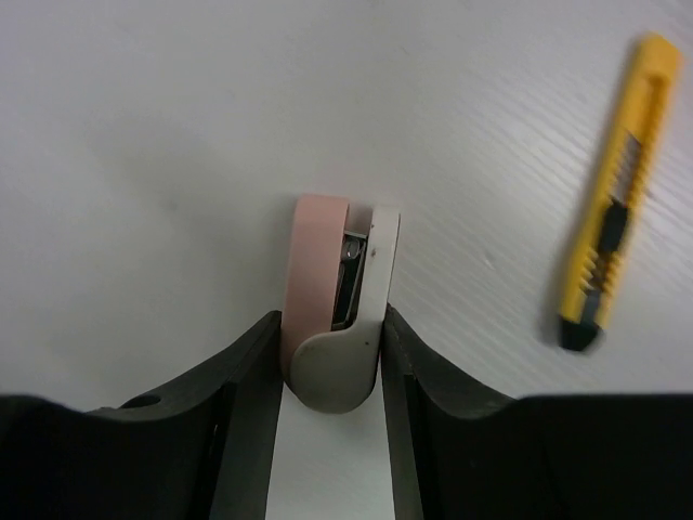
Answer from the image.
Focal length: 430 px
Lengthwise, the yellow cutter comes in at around 0.102 m.
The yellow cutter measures 0.015 m across.
